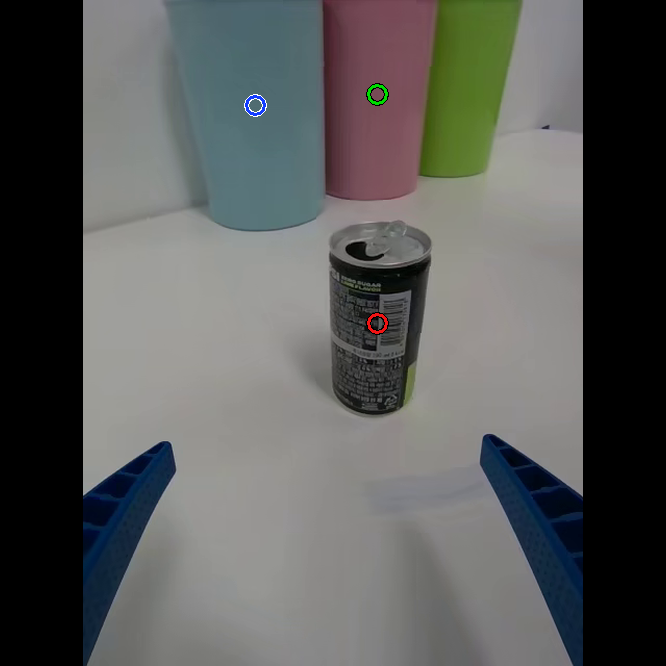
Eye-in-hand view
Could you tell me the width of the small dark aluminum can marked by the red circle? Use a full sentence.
Side to side, the width of the small dark aluminum can marked by the red circle is about 50 millimetres.
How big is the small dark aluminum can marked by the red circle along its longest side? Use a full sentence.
Physically, the small dark aluminum can marked by the red circle is about 112 millimetres in length.
